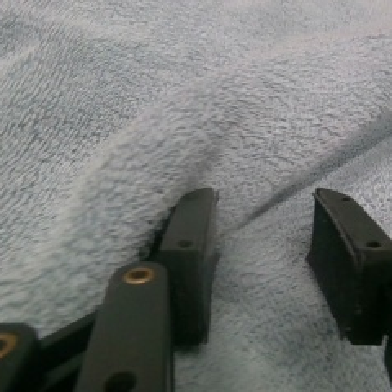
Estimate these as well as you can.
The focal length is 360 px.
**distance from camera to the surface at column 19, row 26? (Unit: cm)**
13.7 centimeters

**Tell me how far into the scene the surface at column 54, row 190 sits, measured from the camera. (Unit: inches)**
3.9 inches

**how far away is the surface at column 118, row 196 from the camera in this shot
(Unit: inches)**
3.5 inches

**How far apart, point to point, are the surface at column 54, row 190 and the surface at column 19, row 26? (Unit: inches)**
3.0 inches

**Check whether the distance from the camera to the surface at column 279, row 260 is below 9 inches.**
yes

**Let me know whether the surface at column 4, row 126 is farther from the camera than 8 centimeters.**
yes

